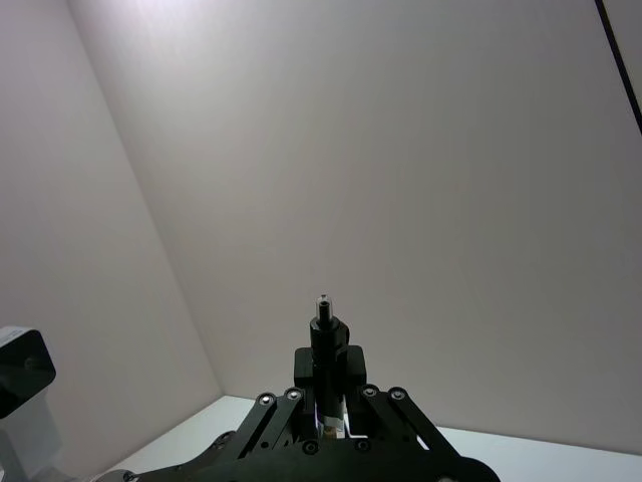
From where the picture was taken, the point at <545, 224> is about thirty-eight centimetres away.
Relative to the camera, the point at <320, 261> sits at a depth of sixty-two centimetres.
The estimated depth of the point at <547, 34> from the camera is thirty-three centimetres.
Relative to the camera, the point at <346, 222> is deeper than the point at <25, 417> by thirty-one centimetres.
